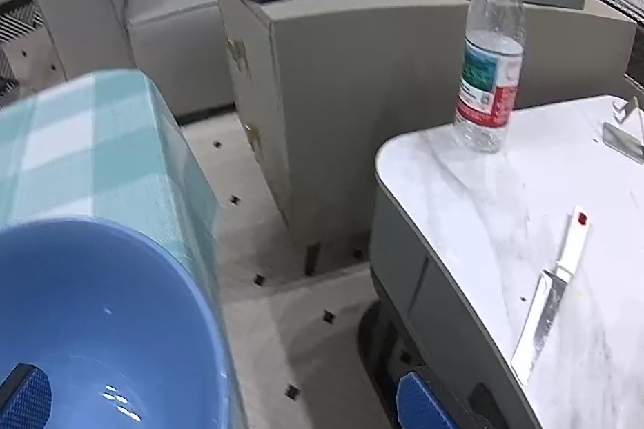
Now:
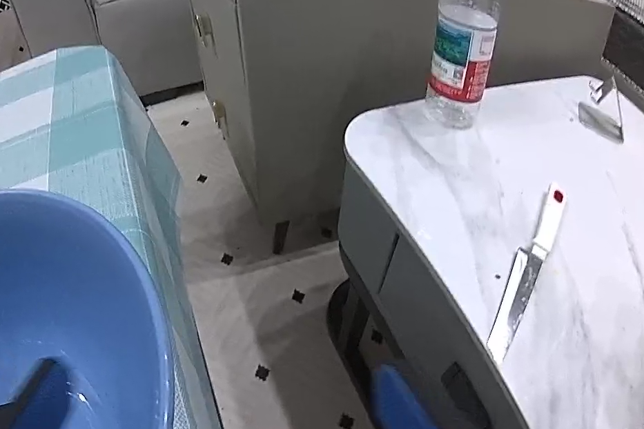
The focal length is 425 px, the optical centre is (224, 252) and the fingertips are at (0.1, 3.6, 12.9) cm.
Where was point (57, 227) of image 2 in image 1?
[107, 251]
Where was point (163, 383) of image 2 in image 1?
[220, 399]
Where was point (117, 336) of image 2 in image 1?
[168, 355]
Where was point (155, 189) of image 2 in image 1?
[193, 212]
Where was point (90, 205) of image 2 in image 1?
[138, 230]
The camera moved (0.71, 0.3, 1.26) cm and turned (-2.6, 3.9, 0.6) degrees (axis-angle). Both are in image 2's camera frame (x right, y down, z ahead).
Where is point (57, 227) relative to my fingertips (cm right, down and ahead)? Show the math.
Same point in image 1: (107, 251)
Lens distortion: too large to triangulate
Depth ≈ 14.7 cm
Right of the camera ≈ -6.1 cm
Down from the camera ≈ -0.9 cm
From the fingertips = (right, down, depth) - fingertips = (-6.1, -0.9, 14.7) - (0.1, 3.6, 12.9) = (-6.2, -4.5, 1.8) cm
Is that point where the fingertips would close? no
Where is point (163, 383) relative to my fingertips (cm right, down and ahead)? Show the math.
Same point in image 1: (220, 399)
Lens distortion: too large to triangulate
Depth ≈ 9.8 cm
Right of the camera = (x - centre x) · depth / focal length = (163 - 224) · 9.8 / 425 = -1.4 cm
Down from the camera = (y - centre y) · depth / focal length = (383 - 252) · 9.8 / 425 = 3.0 cm
From the fingertips = (right, down, depth) - fingertips = (-1.4, 3.0, 9.8) - (0.1, 3.6, 12.9) = (-1.5, -0.6, -3.1) cm
Is that point where the fingertips would close? maybe
